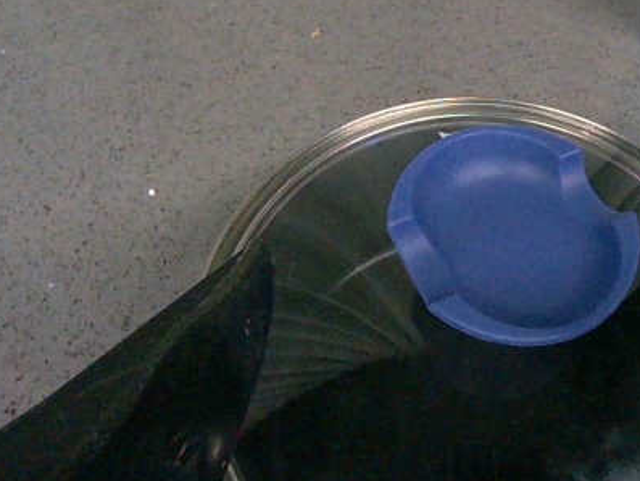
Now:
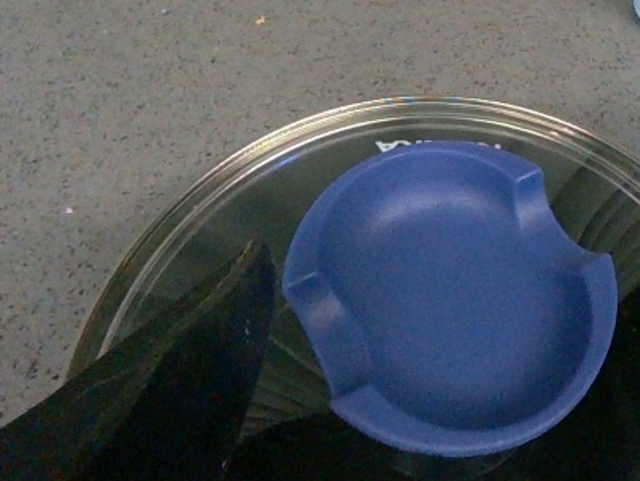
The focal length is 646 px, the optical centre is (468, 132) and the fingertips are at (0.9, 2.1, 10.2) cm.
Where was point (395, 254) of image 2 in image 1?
[468, 207]
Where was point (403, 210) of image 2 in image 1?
[472, 176]
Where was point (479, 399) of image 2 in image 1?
[531, 313]
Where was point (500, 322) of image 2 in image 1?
[548, 261]
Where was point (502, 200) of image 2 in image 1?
[550, 172]
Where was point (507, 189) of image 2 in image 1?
[553, 163]
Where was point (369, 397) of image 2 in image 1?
[455, 302]
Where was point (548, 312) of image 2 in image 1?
[586, 252]
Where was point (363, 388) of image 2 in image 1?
[449, 296]
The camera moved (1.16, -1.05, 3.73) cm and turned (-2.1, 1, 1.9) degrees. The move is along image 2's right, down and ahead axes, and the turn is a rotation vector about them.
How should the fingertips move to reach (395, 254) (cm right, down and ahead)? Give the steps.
Same point in image 1: (468, 207)
Lens distortion: small
With the camera's turn undone = (468, 207) rotated by (2.1, -1, -1.9) degrees = (459, 183)
Parallax in y = 183 − 254 = -71 px
Pixels from centre = 183 − 132 = 51 px
Depth = (focal length × move down − pixels from centre × move ahead) ÷ parallax = (646 × (-1.05) − 51 × 3.73) ÷ (-71) = (-678.3 − 190.23) ÷ (-71) = -868.53 ÷ (-71) = 12.2 cm
Right of the camera = (x − centre x) × depth ÷ focal length = (395 − 468) × 12.2 ÷ 646 = -1.4 cm
Down from the camera = (y − centre y) × depth ÷ focal length = (254 − 132) × 12.2 ÷ 646 = 2.3 cm
Offset = (right, down, depth) − fingertips = (-1.4, 2.3, 12.2) − (0.9, 2.1, 10.2) = (-2.3, 0.2, 2.0) cm
Would closing now pinch that exact spot? no
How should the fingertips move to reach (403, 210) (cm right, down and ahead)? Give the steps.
Same point in image 1: (472, 176)
Lens distortion: small
With the camera's turn undone = (472, 176) rotated by (2.1, -1, -1.9) degrees = (462, 152)
Parallax in x = 462 − 403 = 59 px
Pixels from centre = 462 − 468 = -6 px
Depth = (focal length × move right − pixels from centre × move ahead) ÷ parallax = (646 × 1.16 − (-6) × 3.73) ÷ 59 = (749.36 − (-22.38)) ÷ 59 = 771.74 ÷ 59 = 13.1 cm
Right of the camera = (x − centre x) × depth ÷ focal length = (403 − 468) × 13.1 ÷ 646 = -1.3 cm
Down from the camera = (y − centre y) × depth ÷ focal length = (210 − 132) × 13.1 ÷ 646 = 1.6 cm
Offset = (right, down, depth) − fingertips = (-1.3, 1.6, 13.1) − (0.9, 2.1, 10.2) = (-2.2, -0.5, 2.9) cm
Would closing now pinch that exact spot? no
